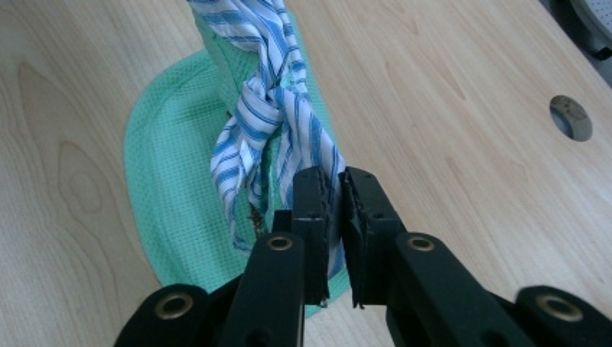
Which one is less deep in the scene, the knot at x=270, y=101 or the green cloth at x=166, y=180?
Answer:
The knot.
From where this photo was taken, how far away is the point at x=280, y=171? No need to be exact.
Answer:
Approx. 0.10m.
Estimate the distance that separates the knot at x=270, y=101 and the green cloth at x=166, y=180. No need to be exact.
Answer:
Approx. 0.11m.
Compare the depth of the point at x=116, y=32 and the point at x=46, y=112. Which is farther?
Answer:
The point at x=116, y=32.
